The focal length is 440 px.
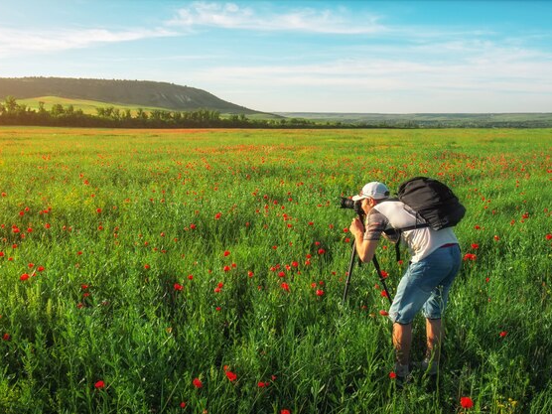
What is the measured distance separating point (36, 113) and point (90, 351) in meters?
70.6

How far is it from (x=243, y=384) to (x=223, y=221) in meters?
4.03

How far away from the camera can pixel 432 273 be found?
132 inches

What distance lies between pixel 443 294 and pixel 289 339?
1.30m

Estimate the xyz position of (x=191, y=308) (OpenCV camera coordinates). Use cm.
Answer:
(-74, 88, 378)

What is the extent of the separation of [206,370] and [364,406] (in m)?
1.09

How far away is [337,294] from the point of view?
174 inches

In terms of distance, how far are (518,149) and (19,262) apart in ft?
97.7

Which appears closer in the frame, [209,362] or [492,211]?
[209,362]

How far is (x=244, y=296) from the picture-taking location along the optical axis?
425 centimetres

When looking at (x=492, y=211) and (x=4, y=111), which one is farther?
(x=4, y=111)

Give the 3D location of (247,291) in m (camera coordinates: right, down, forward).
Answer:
(-0.27, 0.82, 4.21)

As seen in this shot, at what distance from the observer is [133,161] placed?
17036 mm

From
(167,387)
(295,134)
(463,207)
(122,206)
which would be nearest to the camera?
(167,387)

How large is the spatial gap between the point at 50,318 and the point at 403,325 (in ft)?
9.26

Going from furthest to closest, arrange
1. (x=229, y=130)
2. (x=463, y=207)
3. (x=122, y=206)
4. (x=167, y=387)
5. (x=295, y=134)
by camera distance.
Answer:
1. (x=229, y=130)
2. (x=295, y=134)
3. (x=122, y=206)
4. (x=463, y=207)
5. (x=167, y=387)

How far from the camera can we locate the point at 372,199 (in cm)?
357

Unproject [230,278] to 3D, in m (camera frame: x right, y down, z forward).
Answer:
(-0.45, 0.71, 4.35)

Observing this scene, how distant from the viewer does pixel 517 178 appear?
12.9 meters

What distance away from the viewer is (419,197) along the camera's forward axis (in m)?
3.38

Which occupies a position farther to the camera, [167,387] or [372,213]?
[372,213]

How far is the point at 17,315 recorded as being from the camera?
3.46m

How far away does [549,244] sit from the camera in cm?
618
